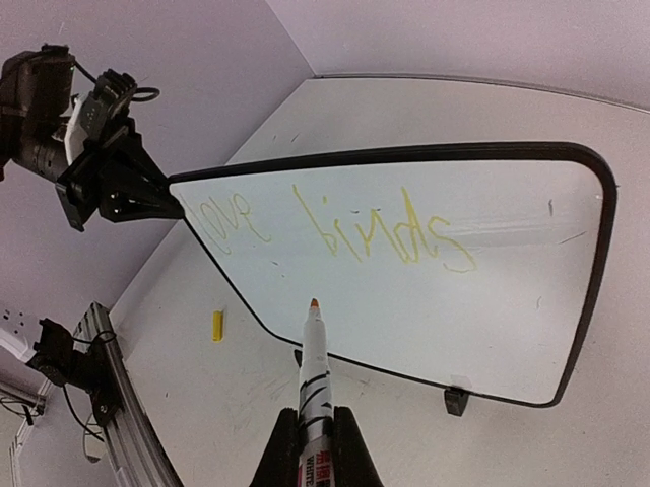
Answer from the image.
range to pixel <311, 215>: 196 millimetres
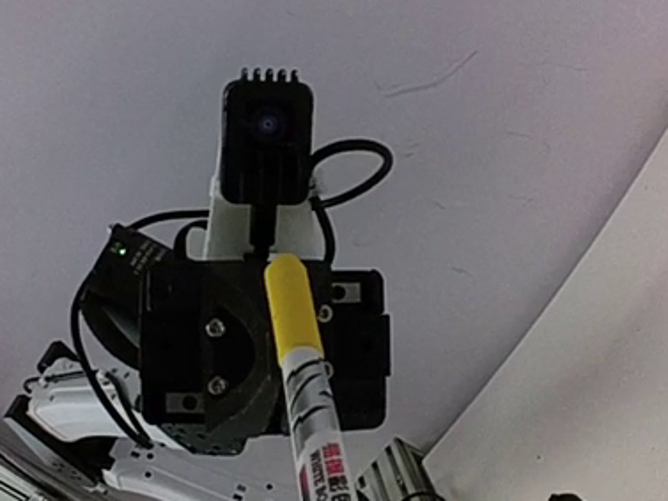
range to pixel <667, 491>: 406 millimetres
